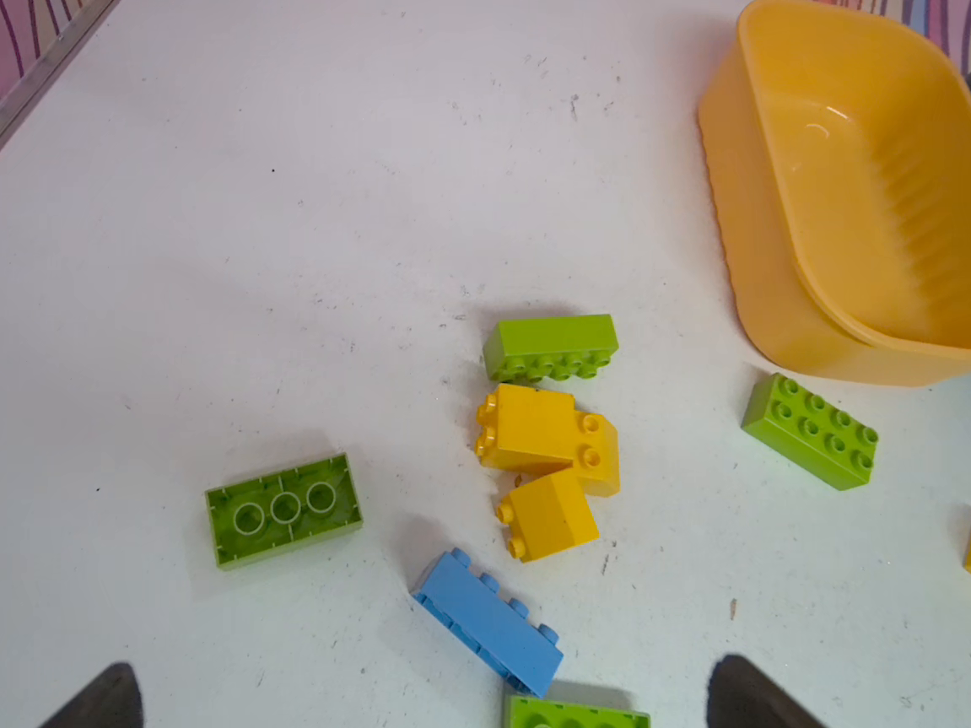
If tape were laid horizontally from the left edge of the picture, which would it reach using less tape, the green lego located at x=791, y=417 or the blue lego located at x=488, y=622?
The blue lego.
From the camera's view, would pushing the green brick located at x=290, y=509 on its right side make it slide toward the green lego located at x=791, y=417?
No.
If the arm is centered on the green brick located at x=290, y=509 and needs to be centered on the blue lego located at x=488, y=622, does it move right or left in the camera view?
Right.
